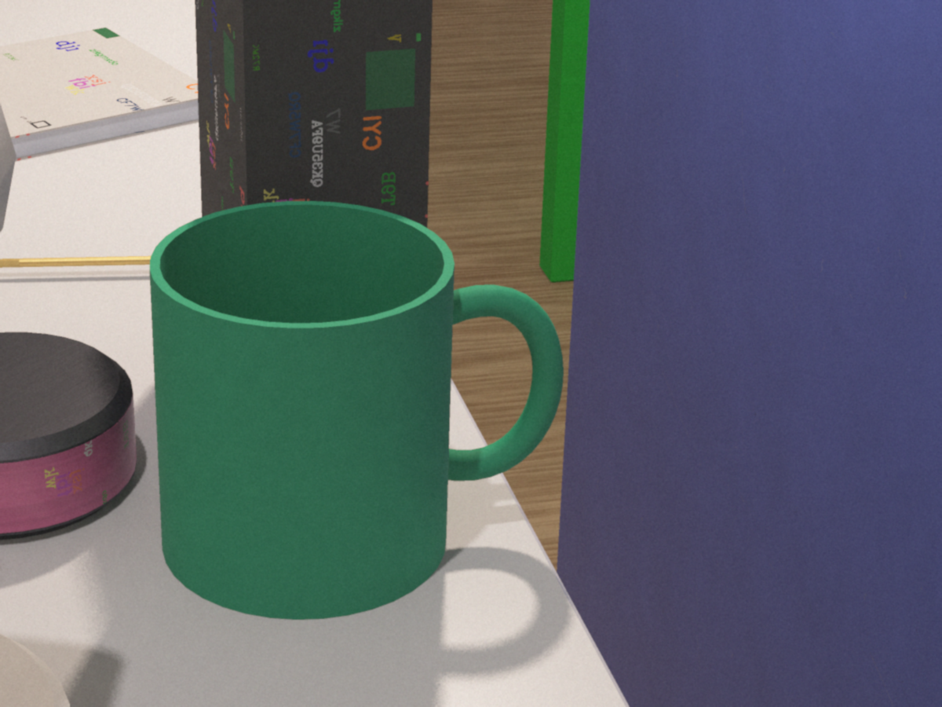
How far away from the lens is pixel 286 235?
0.65 meters

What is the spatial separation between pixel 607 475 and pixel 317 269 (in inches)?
33.71

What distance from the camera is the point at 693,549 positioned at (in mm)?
1331

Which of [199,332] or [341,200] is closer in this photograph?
[199,332]

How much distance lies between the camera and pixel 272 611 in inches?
24.19

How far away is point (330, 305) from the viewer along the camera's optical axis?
664 mm

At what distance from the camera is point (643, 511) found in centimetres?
142.3

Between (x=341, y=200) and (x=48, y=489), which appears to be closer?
(x=48, y=489)

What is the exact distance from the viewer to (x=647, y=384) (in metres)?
1.39

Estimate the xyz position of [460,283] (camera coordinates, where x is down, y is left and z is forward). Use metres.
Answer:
(-0.082, 0.013, 2.430)

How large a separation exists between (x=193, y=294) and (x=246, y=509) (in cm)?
7.8

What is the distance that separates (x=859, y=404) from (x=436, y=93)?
6.570 feet

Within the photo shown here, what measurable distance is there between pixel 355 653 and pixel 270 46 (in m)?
0.20

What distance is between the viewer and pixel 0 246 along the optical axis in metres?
0.85

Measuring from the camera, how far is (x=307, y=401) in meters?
0.58

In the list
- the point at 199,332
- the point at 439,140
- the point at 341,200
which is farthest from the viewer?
the point at 439,140

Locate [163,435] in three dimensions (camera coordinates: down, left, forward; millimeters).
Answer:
(25, 92, 616)

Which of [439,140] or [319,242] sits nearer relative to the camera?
[319,242]

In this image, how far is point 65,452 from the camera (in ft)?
2.10

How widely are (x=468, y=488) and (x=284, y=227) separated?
0.11 meters

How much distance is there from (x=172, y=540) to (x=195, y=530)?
17 millimetres

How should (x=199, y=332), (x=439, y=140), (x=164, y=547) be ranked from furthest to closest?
(x=439, y=140) → (x=164, y=547) → (x=199, y=332)

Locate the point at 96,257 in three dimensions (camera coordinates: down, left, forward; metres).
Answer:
(-0.038, 0.150, 0.821)
